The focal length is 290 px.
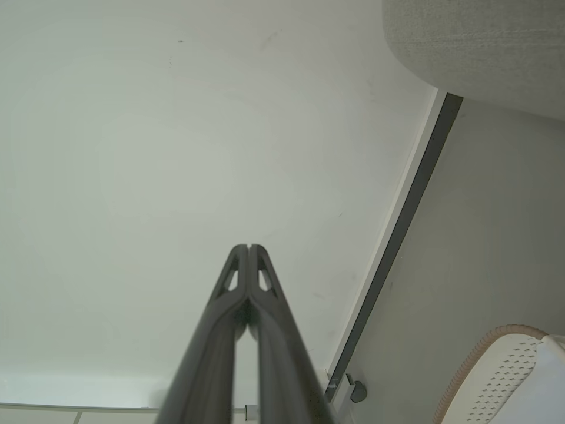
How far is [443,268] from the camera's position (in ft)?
2.250

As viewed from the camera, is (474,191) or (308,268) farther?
(308,268)

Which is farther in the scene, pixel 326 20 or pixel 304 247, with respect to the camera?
pixel 304 247

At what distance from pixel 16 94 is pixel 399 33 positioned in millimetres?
669

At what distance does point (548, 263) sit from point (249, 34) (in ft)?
2.085

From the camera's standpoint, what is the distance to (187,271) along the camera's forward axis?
2.528 ft

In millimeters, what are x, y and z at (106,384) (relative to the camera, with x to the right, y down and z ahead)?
(-646, 636, 940)

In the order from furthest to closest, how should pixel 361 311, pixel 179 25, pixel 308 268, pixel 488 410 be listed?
1. pixel 361 311
2. pixel 308 268
3. pixel 179 25
4. pixel 488 410

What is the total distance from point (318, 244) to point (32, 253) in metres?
0.756

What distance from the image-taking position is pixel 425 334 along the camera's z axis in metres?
0.715

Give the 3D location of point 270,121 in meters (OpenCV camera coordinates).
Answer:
(-0.028, -0.193, 0.628)

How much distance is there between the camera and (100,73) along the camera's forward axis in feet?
1.736

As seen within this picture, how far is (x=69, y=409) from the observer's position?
0.758 m

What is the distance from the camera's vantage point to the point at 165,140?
1.987 feet

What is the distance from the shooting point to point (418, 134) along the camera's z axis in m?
0.700

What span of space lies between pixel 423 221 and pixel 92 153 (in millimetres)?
799

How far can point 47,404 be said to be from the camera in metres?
0.941

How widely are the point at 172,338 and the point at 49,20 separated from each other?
855 mm

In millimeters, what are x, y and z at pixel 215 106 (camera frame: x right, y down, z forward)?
(-138, -216, 594)

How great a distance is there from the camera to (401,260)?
2.740 ft

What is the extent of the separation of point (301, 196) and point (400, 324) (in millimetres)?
457

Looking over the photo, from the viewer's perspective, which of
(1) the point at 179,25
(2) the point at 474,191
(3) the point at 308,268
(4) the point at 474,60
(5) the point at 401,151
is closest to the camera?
(4) the point at 474,60

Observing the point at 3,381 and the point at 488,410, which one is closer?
the point at 488,410
